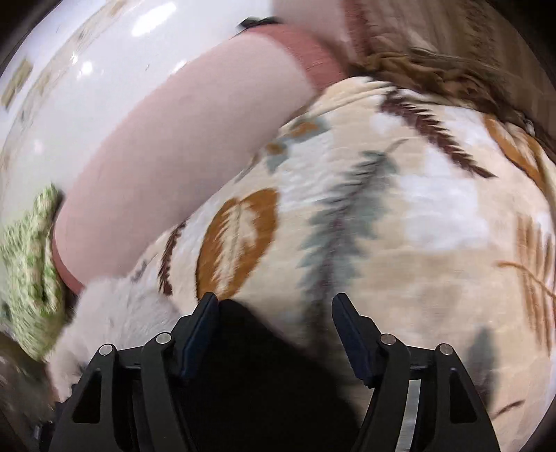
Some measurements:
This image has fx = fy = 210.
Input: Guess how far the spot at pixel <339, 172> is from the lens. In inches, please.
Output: 8.5 inches
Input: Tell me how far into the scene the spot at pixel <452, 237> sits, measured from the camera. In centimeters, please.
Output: 11.6 centimeters
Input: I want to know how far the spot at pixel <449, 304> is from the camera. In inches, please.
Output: 3.7 inches
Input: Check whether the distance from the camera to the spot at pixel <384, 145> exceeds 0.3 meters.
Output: no
